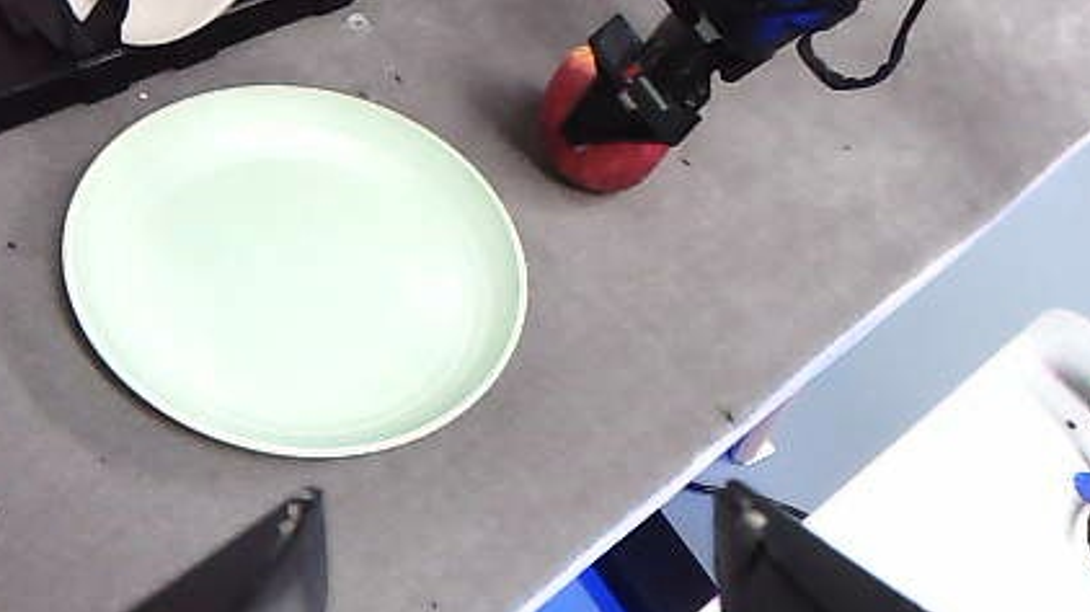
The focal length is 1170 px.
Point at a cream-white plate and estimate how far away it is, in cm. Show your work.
Location: (293, 267)
Opposite edges: (65, 271), (525, 271)
Size in the image = 525 - 65 = 460 px
Actual size ~ 20.0 cm
Depth = focal length * actual size / size in the image = 1170 * 20.0 / 460 = 50.9 cm
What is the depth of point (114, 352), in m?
0.474
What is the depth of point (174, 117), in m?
0.537
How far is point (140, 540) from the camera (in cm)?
44.7
